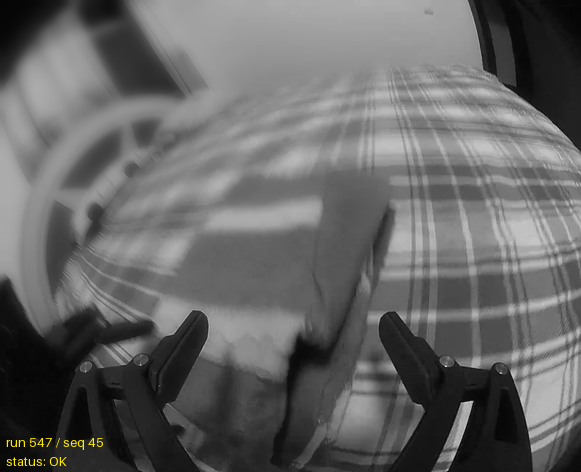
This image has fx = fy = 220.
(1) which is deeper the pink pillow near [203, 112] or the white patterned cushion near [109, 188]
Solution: the pink pillow
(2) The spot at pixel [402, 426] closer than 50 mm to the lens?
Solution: nope
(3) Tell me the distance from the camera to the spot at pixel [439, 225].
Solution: 179 mm
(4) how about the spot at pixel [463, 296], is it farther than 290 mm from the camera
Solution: nope
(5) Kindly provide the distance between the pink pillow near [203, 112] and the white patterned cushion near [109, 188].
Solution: 622 mm
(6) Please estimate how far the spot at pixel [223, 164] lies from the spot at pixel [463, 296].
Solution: 495 mm
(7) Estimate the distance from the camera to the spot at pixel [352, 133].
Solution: 331 mm
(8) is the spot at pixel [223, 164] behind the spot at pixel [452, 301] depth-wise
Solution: yep
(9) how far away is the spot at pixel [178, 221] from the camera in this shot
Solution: 380 mm
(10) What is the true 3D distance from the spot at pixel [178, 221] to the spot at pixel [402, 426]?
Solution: 437 mm
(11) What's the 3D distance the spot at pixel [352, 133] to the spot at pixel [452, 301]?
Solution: 307 mm
